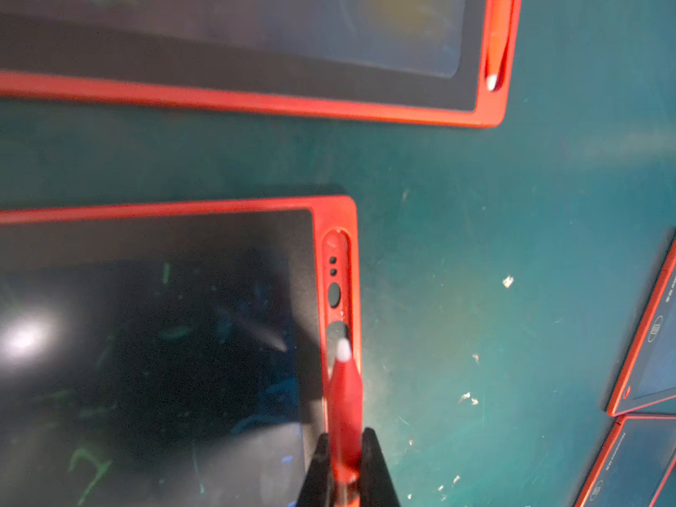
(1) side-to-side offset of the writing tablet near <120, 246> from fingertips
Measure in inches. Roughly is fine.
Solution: left 2
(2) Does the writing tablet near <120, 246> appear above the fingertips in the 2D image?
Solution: yes
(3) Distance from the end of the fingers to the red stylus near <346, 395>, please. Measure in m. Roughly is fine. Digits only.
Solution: 0.02
